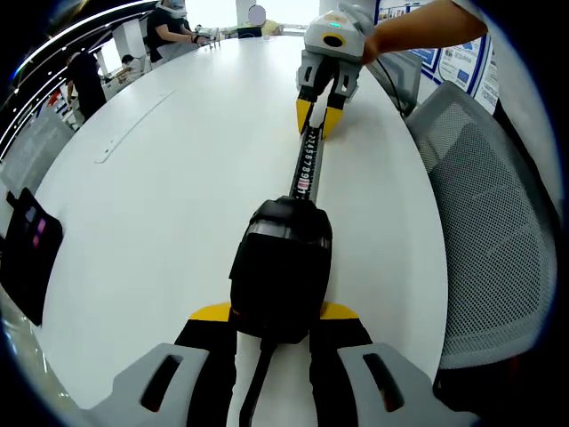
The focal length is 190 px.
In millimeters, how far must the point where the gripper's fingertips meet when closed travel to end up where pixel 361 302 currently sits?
83

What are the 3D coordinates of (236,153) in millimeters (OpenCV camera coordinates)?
(-57, -84, 237)

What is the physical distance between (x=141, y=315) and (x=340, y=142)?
0.332 metres

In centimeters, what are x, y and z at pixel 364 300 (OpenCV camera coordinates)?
(7.8, 7.8, 15.1)

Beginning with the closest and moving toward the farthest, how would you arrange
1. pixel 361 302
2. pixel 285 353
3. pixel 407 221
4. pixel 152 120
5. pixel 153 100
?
1. pixel 285 353
2. pixel 361 302
3. pixel 407 221
4. pixel 152 120
5. pixel 153 100

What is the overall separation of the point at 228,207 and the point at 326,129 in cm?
17.0

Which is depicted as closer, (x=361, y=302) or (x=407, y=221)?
(x=361, y=302)

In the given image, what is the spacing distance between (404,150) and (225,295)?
12.90 inches

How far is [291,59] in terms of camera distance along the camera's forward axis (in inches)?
20.49

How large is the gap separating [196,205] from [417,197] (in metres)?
0.281

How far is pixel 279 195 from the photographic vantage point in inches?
8.01

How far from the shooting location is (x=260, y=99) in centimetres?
32.1

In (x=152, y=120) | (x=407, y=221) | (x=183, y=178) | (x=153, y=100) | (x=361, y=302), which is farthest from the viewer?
(x=153, y=100)

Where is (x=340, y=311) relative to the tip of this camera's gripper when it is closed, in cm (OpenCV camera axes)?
(3.0, -0.6, -2.4)

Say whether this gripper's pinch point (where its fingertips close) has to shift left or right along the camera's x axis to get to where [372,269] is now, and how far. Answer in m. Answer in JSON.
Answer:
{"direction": "right", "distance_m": 0.088}

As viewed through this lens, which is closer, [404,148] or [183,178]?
[183,178]

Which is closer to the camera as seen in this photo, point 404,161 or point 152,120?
point 404,161

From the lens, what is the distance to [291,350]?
0.409 feet

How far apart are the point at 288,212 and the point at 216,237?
0.395ft

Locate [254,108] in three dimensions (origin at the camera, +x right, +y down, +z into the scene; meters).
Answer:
(-0.046, -0.194, 0.298)

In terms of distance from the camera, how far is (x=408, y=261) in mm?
168

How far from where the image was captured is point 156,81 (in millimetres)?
499

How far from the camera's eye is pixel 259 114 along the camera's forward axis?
0.288 m

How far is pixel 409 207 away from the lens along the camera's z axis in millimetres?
199

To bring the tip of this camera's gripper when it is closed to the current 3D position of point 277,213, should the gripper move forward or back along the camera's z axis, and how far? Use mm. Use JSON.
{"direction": "back", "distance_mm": 34}

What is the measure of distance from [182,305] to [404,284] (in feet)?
0.729

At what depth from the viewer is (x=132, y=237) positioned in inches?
6.92
